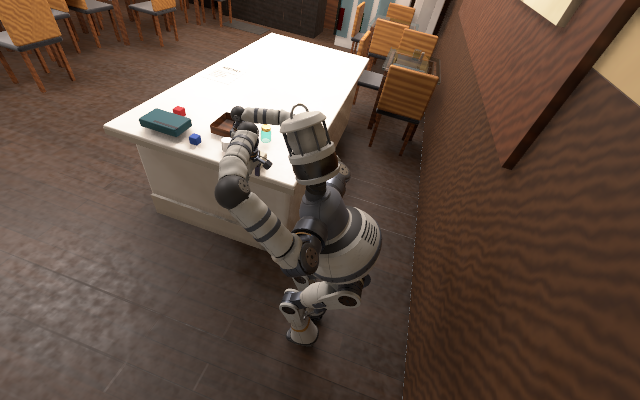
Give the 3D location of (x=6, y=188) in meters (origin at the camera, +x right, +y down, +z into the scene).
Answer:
(-2.226, -0.082, 2.055)

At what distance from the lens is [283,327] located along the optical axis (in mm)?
1662

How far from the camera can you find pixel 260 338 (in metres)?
1.602

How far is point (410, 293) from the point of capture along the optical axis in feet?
6.383

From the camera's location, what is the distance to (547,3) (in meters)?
1.149

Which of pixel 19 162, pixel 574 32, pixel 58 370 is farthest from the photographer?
pixel 19 162

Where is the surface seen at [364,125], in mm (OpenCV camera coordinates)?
(536, -897, 3486)

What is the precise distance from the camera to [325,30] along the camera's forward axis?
616.0 centimetres

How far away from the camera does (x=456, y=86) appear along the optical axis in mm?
2593

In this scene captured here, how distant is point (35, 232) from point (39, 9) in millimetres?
2273

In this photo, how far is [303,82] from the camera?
2316 mm

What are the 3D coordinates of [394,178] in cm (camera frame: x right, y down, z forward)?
(72.8, -21.0, 282.7)

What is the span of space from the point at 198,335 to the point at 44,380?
0.661m

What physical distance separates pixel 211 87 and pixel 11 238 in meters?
1.562

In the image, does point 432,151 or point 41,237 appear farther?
point 432,151

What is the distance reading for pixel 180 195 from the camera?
1.918 meters

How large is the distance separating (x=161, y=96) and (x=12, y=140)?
65.25 inches

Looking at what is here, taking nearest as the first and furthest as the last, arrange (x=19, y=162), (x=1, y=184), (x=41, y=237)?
1. (x=41, y=237)
2. (x=1, y=184)
3. (x=19, y=162)

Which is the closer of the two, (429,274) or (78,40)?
(429,274)

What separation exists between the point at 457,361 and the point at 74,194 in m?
2.602

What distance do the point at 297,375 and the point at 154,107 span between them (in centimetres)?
172.3

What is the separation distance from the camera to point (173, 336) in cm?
154.3

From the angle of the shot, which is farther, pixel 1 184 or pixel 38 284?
pixel 1 184
